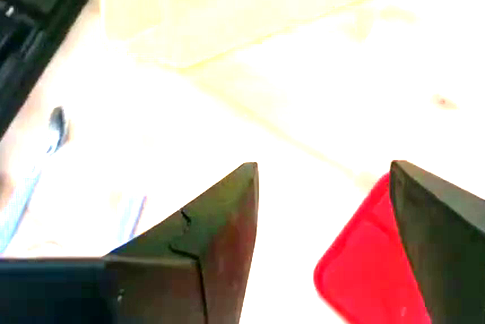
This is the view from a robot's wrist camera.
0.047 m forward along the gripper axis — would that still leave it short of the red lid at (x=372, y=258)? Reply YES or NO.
NO
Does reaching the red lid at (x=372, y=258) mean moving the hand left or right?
right
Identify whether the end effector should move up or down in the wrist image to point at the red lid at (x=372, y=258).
down
